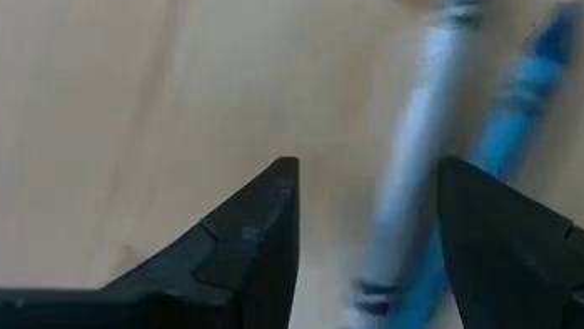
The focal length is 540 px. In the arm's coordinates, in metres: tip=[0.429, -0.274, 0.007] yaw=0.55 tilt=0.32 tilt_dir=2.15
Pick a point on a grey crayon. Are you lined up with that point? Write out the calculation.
Grey crayon: pixel (419, 146)
Spot straight below the gripper: (372, 177)
Gap right in the picture ≈ 0.009 m
Gap up in the picture ≈ 0.007 m
Picture right, in the arm's axes = (cos(yaw), sin(yaw)) = (cos(0.55), sin(0.55)) = (0.853, 0.523)
Picture up, in the arm's axes = (-sin(yaw), cos(yaw)) = (-0.523, 0.853)
Move = gap right * picture right + gap up * picture up = 0.009 * (0.853, 0.523) + 0.007 * (-0.523, 0.853) = (0.004, 0.011) m
Goal = tip + move = (0.429, -0.274) + (0.004, 0.011) = (0.433, -0.263) m
Distance to move = sqrt(0.004^2 + 0.011^2) = 0.012 m
Lined up (within 0.02 m)? 0.012 < 0.02, so yes
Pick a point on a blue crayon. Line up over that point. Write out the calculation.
Blue crayon: pixel (509, 129)
Spot straight below the gripper: (372, 177)
Gap right in the picture ≈ 0.028 m
Gap up in the picture ≈ 0.011 m
Picture right, in the arm's axes = (cos(yaw), sin(yaw)) = (cos(0.55), sin(0.55)) = (0.853, 0.523)
Picture up, in the arm's axes = (-sin(yaw), cos(yaw)) = (-0.523, 0.853)
Move = gap right * picture right + gap up * picture up = 0.028 * (0.853, 0.523) + 0.011 * (-0.523, 0.853) = (0.018, 0.024) m
Goal = tip + move = (0.429, -0.274) + (0.018, 0.024) = (0.447, -0.250) m
Distance to move = sqrt(0.018^2 + 0.024^2) = 0.030 m
Already lined up (within 0.02 m)? 0.030 >= 0.02, so no
